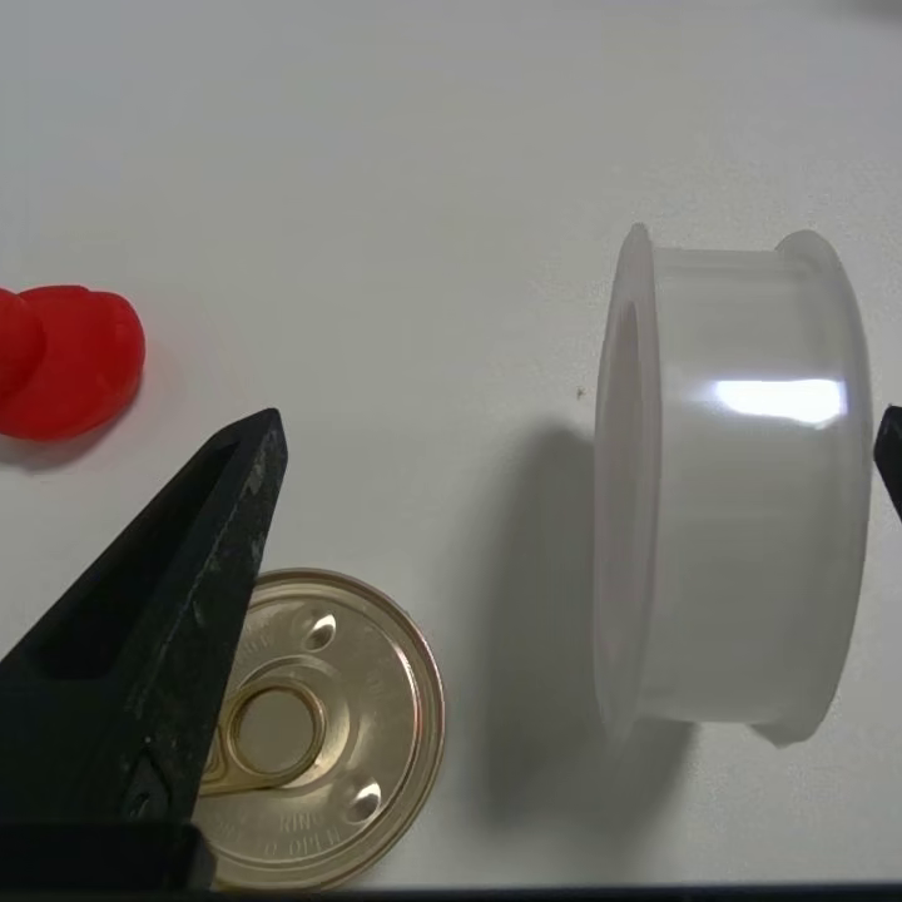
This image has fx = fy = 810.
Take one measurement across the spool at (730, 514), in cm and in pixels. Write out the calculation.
Actual size: about 8.6 cm
Edges: (722, 721), (742, 251)
Size in pixels = sqrt((742 - 722)^2 + (721 - 251)^2) = 470 px
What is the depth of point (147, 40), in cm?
29.7
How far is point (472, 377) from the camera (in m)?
0.24
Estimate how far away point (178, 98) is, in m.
0.29
